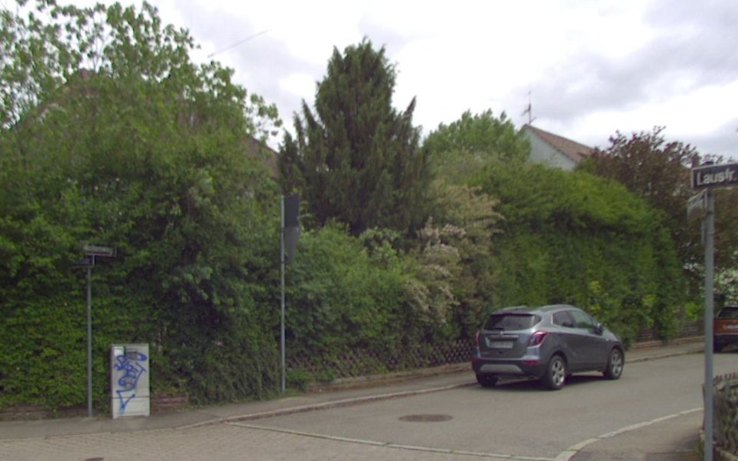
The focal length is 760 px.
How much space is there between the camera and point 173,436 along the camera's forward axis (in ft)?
34.7

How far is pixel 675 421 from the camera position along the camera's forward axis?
34.1ft

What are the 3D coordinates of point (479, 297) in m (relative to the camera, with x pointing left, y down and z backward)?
(-2.72, 1.64, -19.31)

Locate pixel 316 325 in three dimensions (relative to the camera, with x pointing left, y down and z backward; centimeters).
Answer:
(104, 181, -1488)

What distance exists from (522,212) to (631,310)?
6480 millimetres

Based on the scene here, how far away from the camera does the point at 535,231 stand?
72.3 feet

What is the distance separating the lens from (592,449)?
8451mm

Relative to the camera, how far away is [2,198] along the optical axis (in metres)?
11.5

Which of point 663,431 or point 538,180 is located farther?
point 538,180

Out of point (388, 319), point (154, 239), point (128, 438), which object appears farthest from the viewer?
point (388, 319)

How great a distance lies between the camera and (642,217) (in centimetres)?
2571

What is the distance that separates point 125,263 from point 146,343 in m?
1.37

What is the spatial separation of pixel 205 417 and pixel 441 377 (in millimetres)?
7504

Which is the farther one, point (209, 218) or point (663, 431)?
point (209, 218)

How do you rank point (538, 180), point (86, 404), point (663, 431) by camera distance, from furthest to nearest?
point (538, 180), point (86, 404), point (663, 431)

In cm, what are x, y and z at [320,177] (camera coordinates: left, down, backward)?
(120, -124, -1885)

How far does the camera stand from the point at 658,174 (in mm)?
28825

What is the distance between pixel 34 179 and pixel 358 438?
6.30 m

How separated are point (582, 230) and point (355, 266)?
10424mm

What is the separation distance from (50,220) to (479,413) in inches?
294

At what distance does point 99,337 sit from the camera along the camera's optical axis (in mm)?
12013

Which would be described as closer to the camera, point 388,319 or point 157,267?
point 157,267

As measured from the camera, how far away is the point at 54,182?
11.9 m
